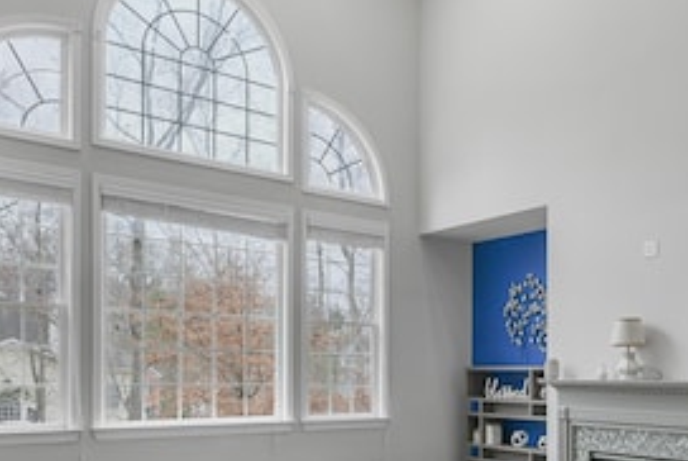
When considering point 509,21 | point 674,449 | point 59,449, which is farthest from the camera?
point 509,21

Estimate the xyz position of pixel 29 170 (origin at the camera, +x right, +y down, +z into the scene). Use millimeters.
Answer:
(-2116, -361, 6117)

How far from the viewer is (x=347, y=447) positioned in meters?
7.07

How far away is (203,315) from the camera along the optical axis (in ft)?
21.9

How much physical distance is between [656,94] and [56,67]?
431cm

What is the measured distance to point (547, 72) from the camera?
6527mm

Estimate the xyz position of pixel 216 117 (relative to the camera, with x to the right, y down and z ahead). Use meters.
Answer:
(-0.98, -0.87, 7.01)

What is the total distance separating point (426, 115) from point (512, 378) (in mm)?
2676

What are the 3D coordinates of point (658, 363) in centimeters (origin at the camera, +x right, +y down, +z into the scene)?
(221, 92, 525)

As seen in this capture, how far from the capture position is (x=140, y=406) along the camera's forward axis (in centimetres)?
629

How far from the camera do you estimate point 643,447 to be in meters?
5.21

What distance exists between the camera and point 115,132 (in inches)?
258

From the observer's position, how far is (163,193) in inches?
260

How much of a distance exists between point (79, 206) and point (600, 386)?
400 centimetres

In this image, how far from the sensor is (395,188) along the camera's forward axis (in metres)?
7.75

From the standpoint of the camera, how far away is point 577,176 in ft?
20.0

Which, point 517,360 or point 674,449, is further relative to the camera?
point 517,360

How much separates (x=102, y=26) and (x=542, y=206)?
3.57 metres

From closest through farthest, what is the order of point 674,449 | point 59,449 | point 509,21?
point 674,449
point 59,449
point 509,21

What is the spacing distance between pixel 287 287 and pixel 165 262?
1.01 m

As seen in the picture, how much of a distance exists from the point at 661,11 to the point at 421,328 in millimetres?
3579

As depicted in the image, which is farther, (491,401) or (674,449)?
(491,401)

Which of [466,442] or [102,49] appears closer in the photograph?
[102,49]
